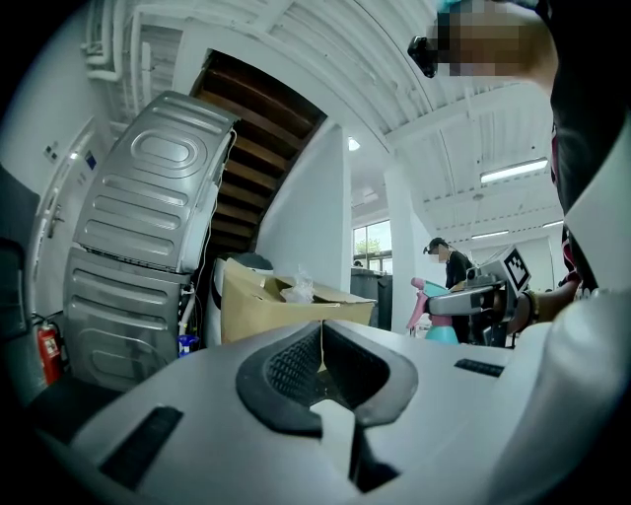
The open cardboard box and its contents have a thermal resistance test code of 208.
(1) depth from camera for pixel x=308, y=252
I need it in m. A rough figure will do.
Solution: Somewhere near 1.2 m.
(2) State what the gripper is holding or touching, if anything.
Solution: The gripper doesn't appear to be holding or touching anything.
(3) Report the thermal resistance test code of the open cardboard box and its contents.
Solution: The test code is 208.
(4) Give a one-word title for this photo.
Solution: Workshop
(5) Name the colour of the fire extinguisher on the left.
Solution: Bright red
